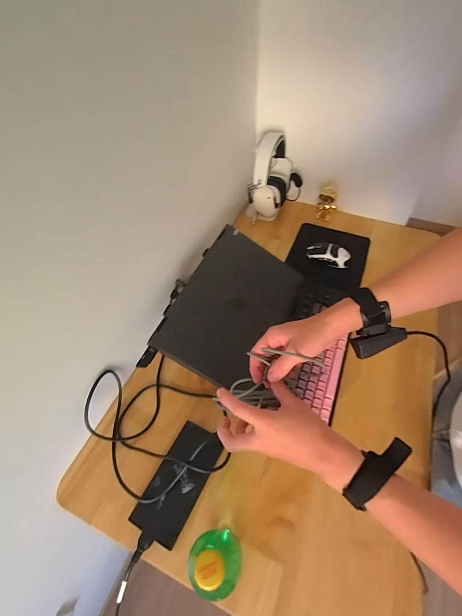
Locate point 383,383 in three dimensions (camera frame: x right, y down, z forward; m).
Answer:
(0.328, 0.162, 0.646)

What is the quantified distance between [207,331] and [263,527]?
1.334ft

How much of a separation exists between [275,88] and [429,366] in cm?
72.8

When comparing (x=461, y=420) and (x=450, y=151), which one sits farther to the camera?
(x=450, y=151)

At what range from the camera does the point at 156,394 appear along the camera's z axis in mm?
636

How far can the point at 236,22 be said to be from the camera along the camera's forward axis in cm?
45.6

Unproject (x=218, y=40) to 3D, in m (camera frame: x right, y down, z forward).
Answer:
(-0.020, -0.444, 0.498)

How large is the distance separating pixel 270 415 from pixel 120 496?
0.339m

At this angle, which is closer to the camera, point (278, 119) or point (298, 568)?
point (298, 568)

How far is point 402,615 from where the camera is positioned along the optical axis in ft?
1.446

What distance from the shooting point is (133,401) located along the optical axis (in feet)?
2.051

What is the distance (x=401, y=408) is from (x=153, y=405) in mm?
511

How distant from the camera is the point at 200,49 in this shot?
0.509m

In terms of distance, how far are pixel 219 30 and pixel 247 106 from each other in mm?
304

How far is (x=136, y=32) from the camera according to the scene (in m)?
0.446

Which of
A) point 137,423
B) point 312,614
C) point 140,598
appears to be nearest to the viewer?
point 312,614

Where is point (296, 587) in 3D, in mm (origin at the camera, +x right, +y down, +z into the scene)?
(99, 422, 453)

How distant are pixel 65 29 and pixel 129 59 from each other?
0.098 meters

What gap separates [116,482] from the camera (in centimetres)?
53.3

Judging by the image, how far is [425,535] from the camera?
0.965 ft

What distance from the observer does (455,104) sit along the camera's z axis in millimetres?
754

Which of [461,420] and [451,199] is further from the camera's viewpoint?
[451,199]

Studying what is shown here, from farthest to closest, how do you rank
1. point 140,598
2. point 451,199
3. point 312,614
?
point 140,598 > point 451,199 > point 312,614
